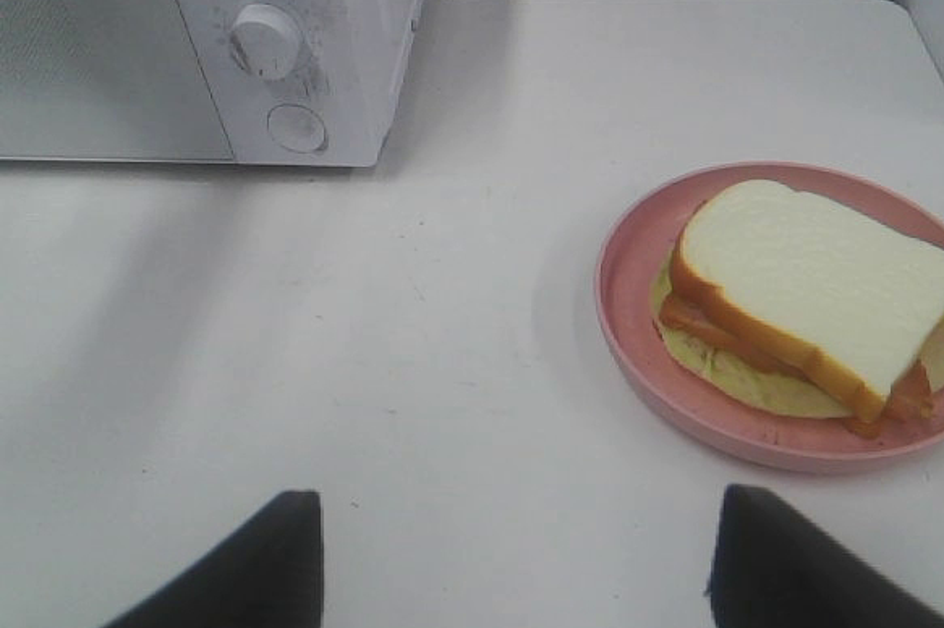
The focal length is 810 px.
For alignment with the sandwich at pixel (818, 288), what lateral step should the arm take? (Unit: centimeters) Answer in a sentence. The sideways correction needed to align the end effector with the sandwich at pixel (818, 288) is 15.0 centimeters right.
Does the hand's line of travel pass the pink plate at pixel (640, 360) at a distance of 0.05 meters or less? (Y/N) N
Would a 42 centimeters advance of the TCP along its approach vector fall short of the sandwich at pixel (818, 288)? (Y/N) N
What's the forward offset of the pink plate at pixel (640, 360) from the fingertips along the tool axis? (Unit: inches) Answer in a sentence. Only counting the approach direction, the pink plate at pixel (640, 360) is forward of the fingertip plane by 11.3 inches.
